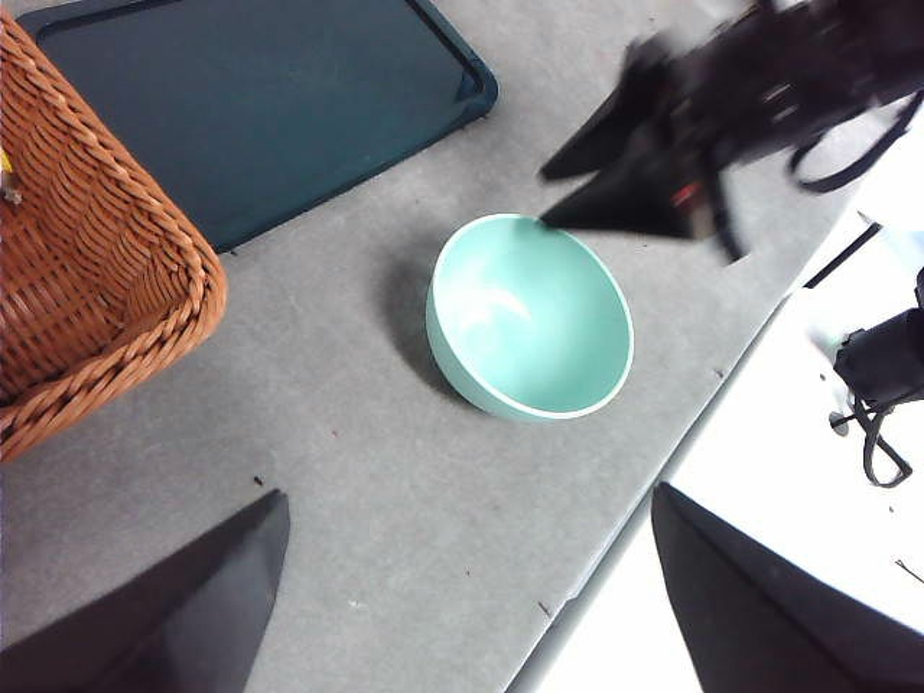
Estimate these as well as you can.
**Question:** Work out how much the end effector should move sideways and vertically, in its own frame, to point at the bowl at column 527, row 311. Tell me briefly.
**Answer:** Move 1.3 inches right and 2.0 inches down.

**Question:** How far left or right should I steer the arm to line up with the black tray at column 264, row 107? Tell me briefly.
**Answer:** It's 4.9 inches left.

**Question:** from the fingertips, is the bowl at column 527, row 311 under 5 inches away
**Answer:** no

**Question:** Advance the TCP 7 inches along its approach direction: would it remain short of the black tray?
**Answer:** yes

